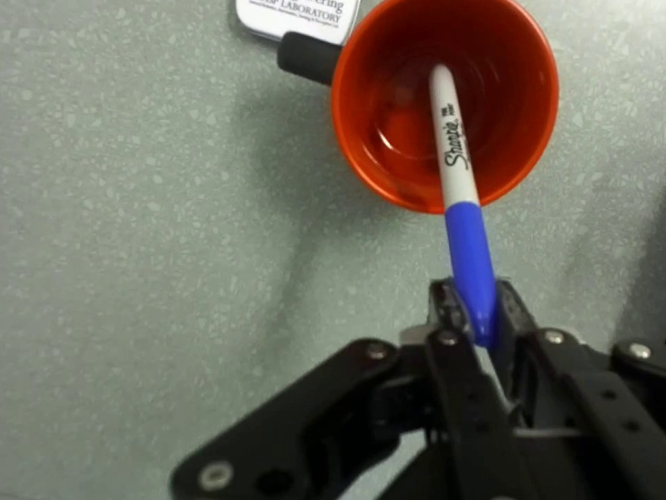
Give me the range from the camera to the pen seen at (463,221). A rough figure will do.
17cm
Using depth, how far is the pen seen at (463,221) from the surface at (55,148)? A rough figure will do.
25cm
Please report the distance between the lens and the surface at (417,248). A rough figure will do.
30cm
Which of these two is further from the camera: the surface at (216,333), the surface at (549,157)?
The surface at (216,333)
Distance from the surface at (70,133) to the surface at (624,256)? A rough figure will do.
33cm
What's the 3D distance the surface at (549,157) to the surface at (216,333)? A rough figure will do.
23cm
